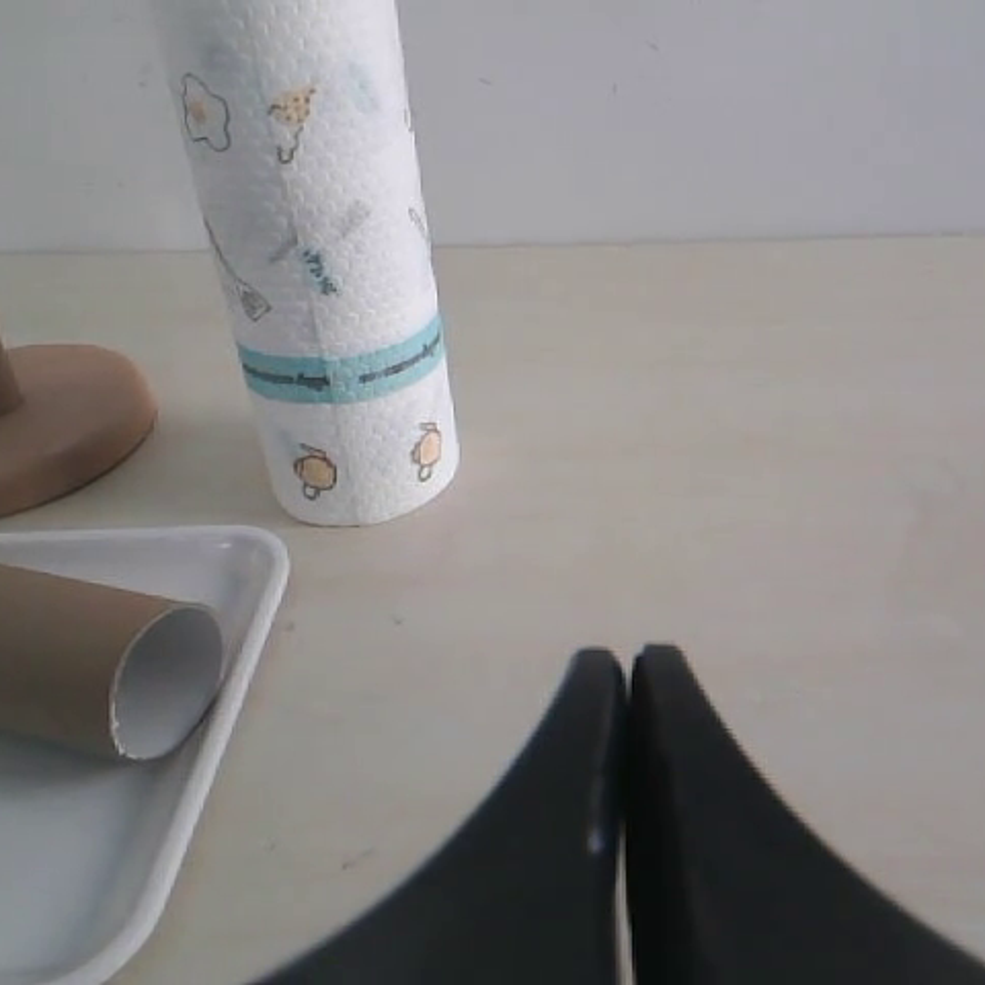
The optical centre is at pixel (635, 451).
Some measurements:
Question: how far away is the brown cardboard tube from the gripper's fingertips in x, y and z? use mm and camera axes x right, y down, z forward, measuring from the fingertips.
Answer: (-161, 33, 185)

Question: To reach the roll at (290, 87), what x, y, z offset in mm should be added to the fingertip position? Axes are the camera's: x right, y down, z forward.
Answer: (-112, -151, 213)

